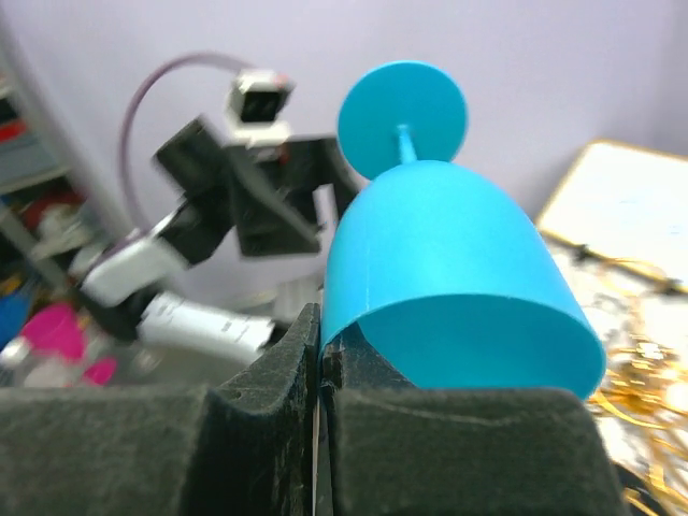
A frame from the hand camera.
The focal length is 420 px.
### depth of the spot at (86, 176)
Report lengths in cm. Tell me briefly.
71cm or so.

### Please estimate how far the spot at (573, 254) lies from the spot at (59, 283). Report lengths in cm. Tell me briefly.
Estimated: 274cm.

### Can you tell how far the spot at (573, 254) is from the camera? Report lengths in cm. Tell me briefly.
Approximately 81cm.

### Say the depth of the spot at (91, 375). Report lengths in cm. Tell me briefly.
The spot at (91, 375) sits about 88cm away.

### How far back is the spot at (445, 25) relative to the spot at (228, 159), as seen by the camera? Report lengths in cm. Tell me briefly.
by 32cm

### Work out how far the spot at (59, 283) is from the camera's viewpoint. Report lengths in cm. Tell me briefly.
The spot at (59, 283) sits about 250cm away.

### Judge whether the spot at (19, 298) lies more than 300cm away from the camera.
no

